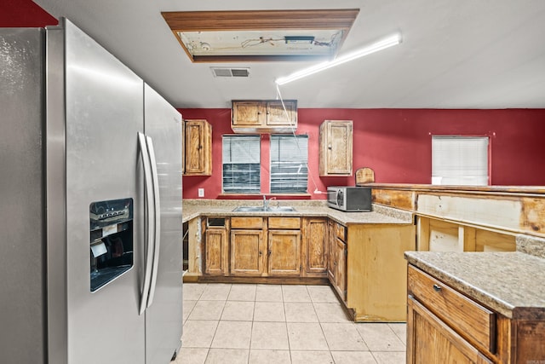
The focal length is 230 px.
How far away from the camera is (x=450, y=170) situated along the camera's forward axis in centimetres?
377

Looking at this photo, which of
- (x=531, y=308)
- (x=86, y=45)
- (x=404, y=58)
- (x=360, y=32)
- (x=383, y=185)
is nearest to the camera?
(x=531, y=308)

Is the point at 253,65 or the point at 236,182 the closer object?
the point at 253,65

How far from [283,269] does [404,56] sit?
2670 mm

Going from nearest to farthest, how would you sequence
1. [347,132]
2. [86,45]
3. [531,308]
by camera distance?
[531,308]
[86,45]
[347,132]

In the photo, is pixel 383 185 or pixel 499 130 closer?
pixel 383 185

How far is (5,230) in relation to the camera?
72cm

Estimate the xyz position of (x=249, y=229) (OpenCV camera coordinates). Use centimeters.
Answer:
(-29, 61, 298)

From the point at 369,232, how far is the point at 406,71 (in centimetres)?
177

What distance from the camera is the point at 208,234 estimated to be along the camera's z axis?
299cm

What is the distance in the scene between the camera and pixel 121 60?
2270mm

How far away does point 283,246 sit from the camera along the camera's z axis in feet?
9.75

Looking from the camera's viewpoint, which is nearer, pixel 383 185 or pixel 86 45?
pixel 86 45

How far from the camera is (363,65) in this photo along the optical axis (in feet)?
7.68

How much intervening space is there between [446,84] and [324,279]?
2.86 metres

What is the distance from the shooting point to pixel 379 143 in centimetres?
372

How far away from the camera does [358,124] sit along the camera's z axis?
3713 mm

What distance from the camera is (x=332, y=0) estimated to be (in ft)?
4.98

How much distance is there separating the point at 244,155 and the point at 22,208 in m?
3.05

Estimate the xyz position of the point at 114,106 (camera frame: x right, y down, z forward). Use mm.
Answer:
(-638, -306, 934)

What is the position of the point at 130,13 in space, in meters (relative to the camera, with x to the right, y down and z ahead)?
(-0.99, -1.18, 1.62)

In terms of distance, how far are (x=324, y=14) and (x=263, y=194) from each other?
2.51m

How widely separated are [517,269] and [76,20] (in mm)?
2979
